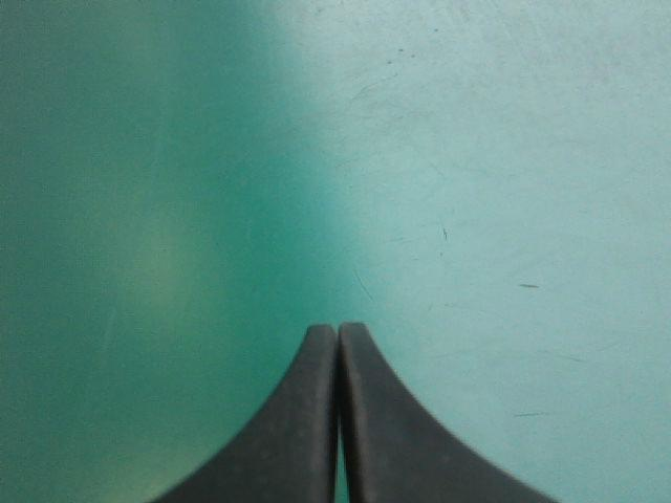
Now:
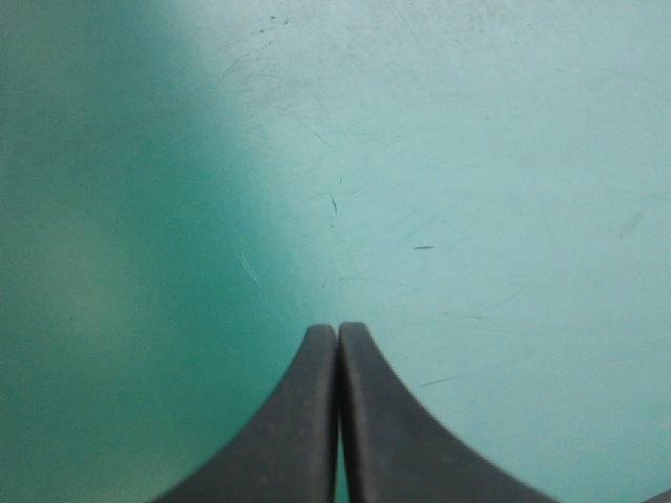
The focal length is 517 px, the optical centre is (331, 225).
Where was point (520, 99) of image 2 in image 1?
[639, 152]
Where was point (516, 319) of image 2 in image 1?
[614, 367]
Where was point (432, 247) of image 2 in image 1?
[537, 287]
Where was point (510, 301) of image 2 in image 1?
[610, 349]
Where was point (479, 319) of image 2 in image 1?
[578, 362]
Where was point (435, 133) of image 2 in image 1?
[549, 177]
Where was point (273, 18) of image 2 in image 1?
[401, 50]
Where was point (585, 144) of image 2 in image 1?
out of view
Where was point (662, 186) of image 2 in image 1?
out of view
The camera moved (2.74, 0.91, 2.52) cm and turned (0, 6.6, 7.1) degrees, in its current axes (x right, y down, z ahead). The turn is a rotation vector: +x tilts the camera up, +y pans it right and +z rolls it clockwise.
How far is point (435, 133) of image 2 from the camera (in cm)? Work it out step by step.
Same point in image 1: (549, 177)
Lens distortion: small
With the camera's turn undone = (549, 177) rotated by (0, -6.6, -7.1) degrees = (475, 157)
Parallax in x = 475 - 435 = 40 px
Pixels from centre = 475 - 331 = 144 px
Depth = (focal length * move right - pixels from centre * move ahead) / parallax = (517 * 2.74 - 144 * 2.52) / 40 = (1416.58 - 362.88) / 40 = 1053.7 / 40 = 26.3 cm
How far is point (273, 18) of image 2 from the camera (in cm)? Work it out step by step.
Same point in image 1: (401, 50)
Lens distortion: small
With the camera's turn undone = (401, 50) rotated by (0, -6.6, -7.1) degrees = (319, 48)
Parallax in x = 319 - 273 = 46 px
Pixels from centre = 319 - 331 = -12 px
Depth = (focal length * move right - pixels from centre * move ahead) / parallax = (517 * 2.74 - (-12) * 2.52) / 46 = (1416.58 - (-30.24)) / 46 = 1446.82 / 46 = 31.5 cm
